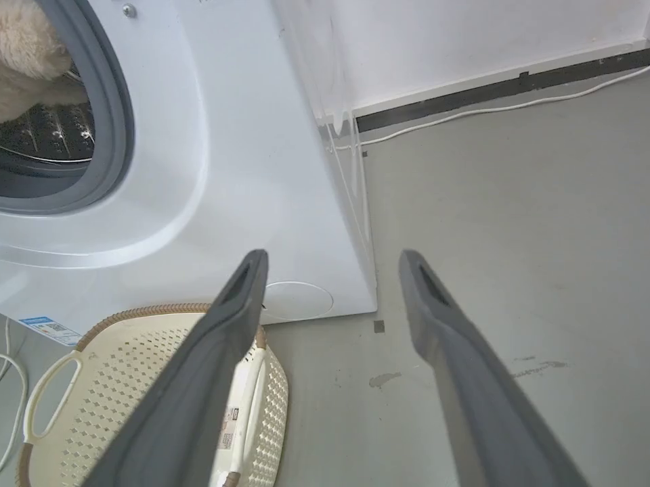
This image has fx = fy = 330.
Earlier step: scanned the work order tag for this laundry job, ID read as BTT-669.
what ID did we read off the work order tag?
The work order tag ID was BTT-669.
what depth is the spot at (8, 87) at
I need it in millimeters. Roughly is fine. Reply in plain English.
I'd estimate 277 mm.
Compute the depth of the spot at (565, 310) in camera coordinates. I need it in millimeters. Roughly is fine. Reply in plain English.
It's roughly 459 mm from the lens.
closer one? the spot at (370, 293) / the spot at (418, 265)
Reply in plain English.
That would be the spot at (418, 265).
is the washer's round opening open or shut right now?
Open
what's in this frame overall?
A gripper's two fingers point down at a grey floor beside a white front-loading washing machine with a fluffy item in its drum and a cream perforated basket in front.
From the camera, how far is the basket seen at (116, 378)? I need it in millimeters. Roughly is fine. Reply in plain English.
Depth: 495 mm.
